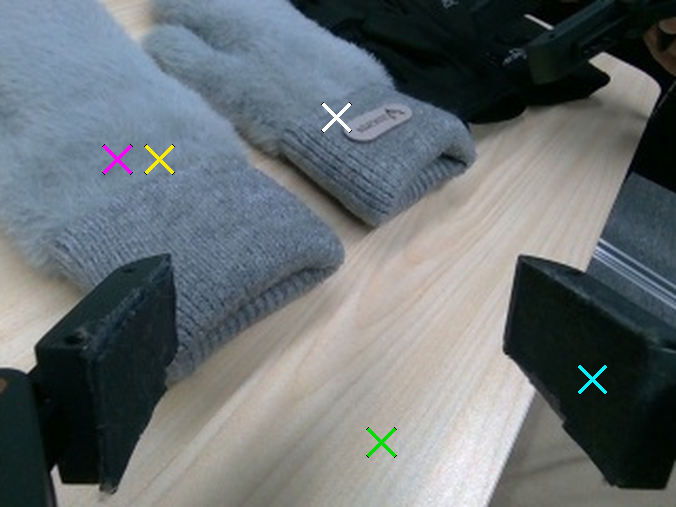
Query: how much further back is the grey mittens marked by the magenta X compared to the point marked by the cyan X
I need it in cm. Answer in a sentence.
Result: My estimate is 8.2 cm.
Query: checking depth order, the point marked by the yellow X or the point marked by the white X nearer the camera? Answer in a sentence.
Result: It's the point marked by the yellow X.
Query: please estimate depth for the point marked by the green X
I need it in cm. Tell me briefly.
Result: Depth: 15.4 cm.
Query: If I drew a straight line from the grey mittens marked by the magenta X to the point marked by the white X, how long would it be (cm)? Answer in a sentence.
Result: That's roughly 9.8 cm.
